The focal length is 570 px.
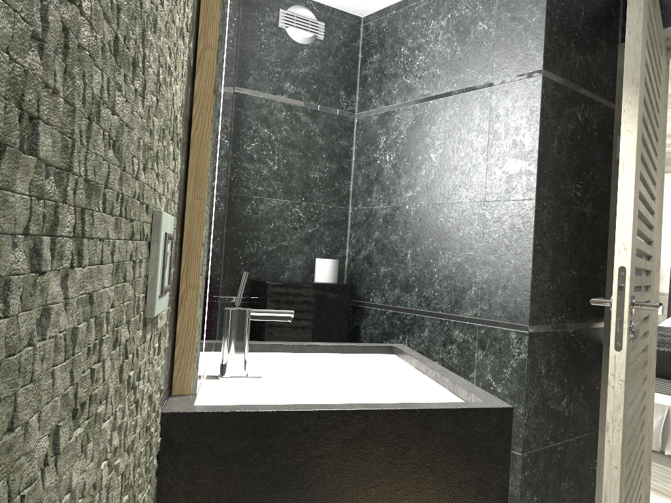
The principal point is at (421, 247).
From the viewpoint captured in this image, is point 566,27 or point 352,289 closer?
point 566,27

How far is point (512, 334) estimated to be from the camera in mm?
2534

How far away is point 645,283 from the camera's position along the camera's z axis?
228 centimetres

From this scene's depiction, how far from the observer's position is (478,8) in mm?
2806

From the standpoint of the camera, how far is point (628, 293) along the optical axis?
1806 mm

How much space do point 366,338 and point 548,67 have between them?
68.6 inches

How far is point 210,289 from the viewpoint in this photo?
121cm

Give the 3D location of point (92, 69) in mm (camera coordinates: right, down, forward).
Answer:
(-227, -123, 396)

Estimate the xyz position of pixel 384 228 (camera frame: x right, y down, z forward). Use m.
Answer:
(-0.21, -0.11, 3.22)

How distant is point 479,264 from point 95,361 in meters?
2.29

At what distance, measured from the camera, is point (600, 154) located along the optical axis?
286 centimetres

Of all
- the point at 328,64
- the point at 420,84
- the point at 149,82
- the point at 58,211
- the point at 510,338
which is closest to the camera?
the point at 58,211

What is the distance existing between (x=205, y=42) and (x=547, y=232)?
5.96ft

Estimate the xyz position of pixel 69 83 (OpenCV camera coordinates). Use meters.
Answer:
(-0.21, -0.10, 0.35)

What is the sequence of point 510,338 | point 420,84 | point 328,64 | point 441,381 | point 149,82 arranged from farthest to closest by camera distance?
point 328,64, point 420,84, point 510,338, point 441,381, point 149,82

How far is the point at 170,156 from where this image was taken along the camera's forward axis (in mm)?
784

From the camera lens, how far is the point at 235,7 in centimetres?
147

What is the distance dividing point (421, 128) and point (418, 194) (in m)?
0.36

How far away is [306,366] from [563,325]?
4.55 ft

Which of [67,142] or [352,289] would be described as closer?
[67,142]

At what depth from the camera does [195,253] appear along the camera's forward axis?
103 centimetres

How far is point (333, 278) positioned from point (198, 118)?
2.20 metres

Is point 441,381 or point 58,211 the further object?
point 441,381
